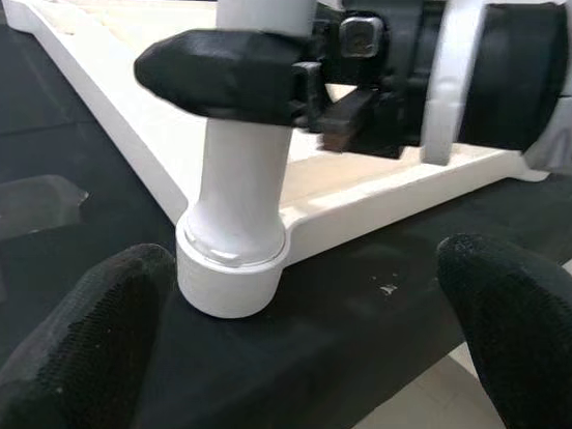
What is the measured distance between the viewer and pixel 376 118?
144 millimetres

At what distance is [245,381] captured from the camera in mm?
195

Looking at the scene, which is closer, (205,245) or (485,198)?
(205,245)

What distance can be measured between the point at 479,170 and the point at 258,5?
276mm

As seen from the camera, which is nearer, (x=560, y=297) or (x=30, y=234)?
(x=560, y=297)

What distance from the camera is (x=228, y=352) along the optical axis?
20.4 centimetres

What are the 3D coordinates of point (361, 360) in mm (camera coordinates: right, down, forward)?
(40, 77, 226)

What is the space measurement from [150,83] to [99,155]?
0.627ft

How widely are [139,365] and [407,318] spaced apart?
0.642 feet

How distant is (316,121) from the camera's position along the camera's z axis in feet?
0.442

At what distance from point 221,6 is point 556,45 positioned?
4.17 inches

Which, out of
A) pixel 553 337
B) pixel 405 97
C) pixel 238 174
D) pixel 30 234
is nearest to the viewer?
pixel 553 337

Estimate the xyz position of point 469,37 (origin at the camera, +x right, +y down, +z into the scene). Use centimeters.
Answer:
(5.4, -5.2, 12.3)

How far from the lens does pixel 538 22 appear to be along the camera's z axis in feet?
0.414

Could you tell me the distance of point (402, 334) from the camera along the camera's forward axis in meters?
0.244

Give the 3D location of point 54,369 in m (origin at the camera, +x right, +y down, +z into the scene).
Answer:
(-0.033, 0.022, 0.059)

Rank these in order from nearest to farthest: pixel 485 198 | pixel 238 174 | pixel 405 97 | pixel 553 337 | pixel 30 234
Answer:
pixel 553 337 → pixel 405 97 → pixel 238 174 → pixel 30 234 → pixel 485 198

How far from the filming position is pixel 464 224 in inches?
12.87

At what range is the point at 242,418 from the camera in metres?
0.189

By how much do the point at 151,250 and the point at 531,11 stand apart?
0.427ft

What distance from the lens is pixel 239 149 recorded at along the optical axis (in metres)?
0.167

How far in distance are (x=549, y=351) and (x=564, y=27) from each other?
0.104m

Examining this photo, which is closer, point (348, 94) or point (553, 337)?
point (553, 337)
